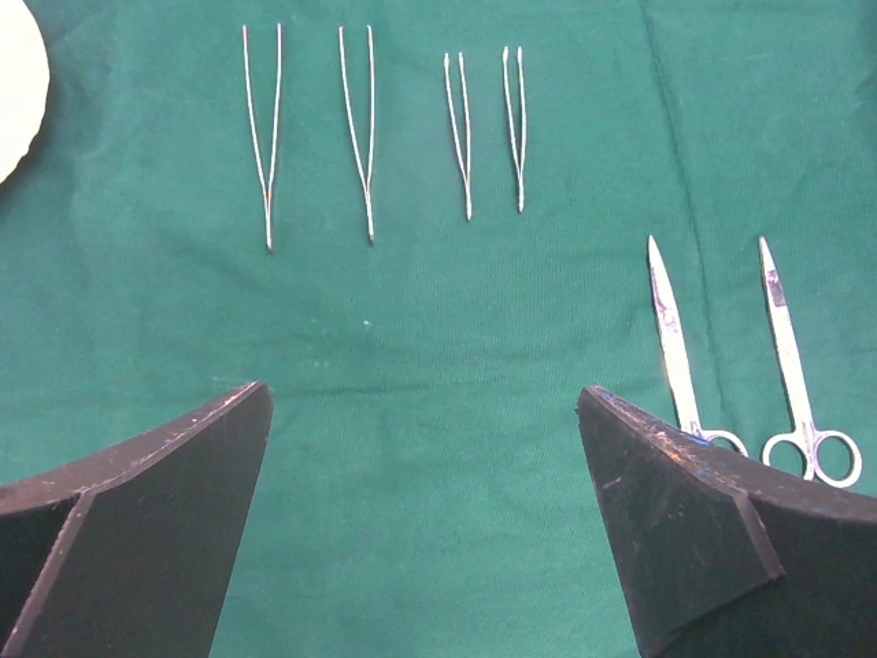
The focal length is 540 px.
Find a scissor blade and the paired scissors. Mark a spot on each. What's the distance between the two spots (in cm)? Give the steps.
Scissor blade: at (781, 318), depth ≈ 28.9 cm
Paired scissors: at (805, 437), depth ≈ 27.5 cm
Offset in the image plane ≈ 6.2 cm
Depth offset = 28.9 − 27.5 = 1.4 cm
Total distance = √(offset in the image plane² + depth offset²) = √(6.2² + 1.4²) = 6.4 cm
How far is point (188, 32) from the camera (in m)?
0.306
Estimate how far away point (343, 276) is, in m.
0.280
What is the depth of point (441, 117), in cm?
30.3
